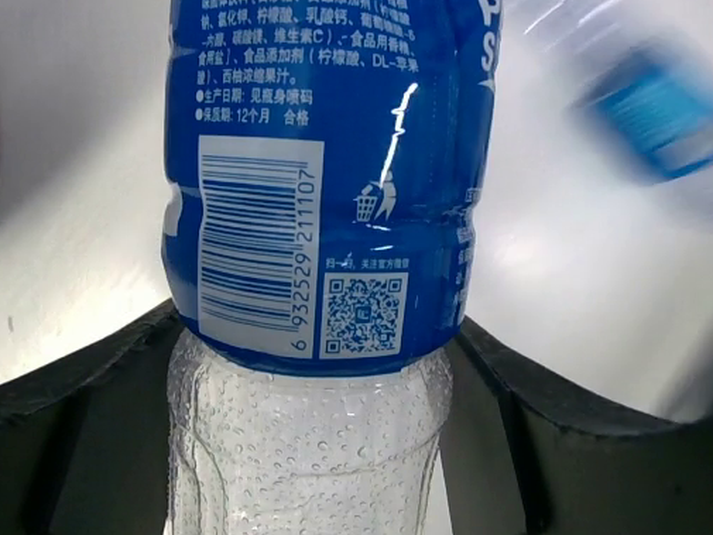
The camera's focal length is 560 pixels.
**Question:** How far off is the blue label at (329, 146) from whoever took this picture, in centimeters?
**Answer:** 9.0

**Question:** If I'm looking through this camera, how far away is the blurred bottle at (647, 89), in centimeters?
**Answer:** 28.1

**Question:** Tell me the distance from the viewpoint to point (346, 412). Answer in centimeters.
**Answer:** 11.3

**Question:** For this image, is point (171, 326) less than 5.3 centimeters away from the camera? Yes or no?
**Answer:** no

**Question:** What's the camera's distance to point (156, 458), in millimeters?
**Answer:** 112

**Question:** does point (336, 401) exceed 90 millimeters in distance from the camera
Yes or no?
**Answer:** yes

